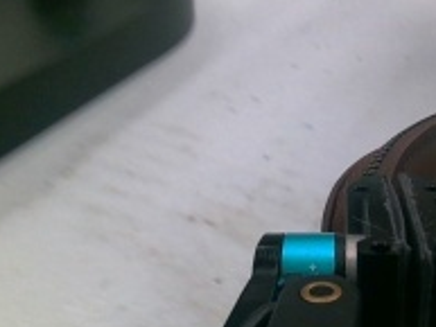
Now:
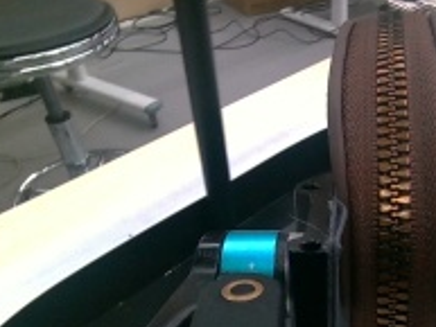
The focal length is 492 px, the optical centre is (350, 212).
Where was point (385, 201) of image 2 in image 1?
moved
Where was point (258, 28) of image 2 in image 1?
out of view
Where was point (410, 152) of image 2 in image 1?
moved
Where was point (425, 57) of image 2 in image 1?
out of view
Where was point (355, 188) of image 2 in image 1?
moved
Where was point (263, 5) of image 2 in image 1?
out of view
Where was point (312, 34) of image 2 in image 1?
out of view
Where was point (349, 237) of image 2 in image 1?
on the gripper
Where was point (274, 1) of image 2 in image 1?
out of view
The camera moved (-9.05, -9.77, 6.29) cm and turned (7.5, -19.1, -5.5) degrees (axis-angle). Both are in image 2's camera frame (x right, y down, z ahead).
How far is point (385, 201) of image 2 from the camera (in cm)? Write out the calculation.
Same point in image 1: it moved, so can't triangulate
Depth by eye ≈ 9.1 cm
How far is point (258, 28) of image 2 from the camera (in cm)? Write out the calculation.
Same point in image 1: out of view, so can't triangulate
Depth by eye ≈ 223.4 cm
